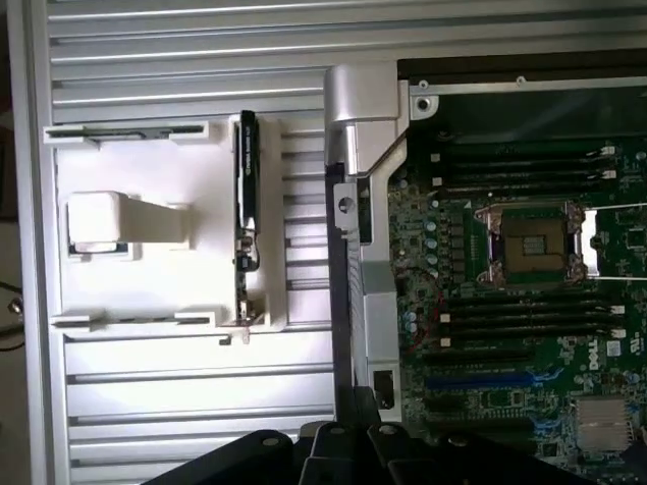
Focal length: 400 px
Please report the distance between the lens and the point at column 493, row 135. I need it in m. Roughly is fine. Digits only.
0.34
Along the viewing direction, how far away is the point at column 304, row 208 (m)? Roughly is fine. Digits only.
0.38
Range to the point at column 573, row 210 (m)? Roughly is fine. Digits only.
0.35
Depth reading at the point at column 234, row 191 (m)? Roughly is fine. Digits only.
0.29
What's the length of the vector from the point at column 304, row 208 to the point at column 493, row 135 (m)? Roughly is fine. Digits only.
0.18
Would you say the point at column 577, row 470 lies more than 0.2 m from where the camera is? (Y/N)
Y
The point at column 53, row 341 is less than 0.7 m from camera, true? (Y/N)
Y
